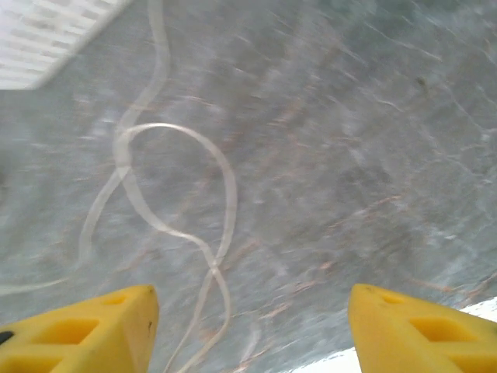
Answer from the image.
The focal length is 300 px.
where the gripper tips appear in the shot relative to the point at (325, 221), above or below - below
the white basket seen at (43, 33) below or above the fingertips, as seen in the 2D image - above
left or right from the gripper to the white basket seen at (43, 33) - left
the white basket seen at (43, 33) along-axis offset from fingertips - 140 millimeters
